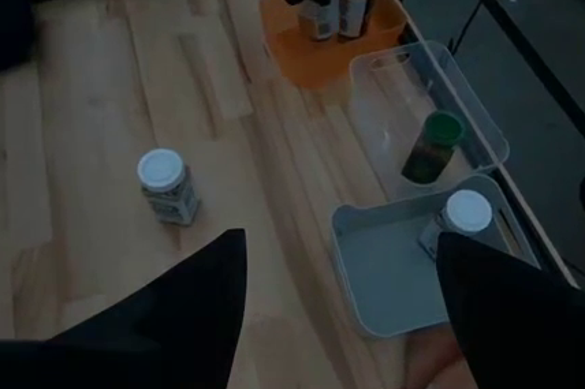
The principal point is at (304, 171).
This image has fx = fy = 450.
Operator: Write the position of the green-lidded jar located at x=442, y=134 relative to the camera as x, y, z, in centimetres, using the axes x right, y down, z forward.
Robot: (14.5, -4.2, 48.3)
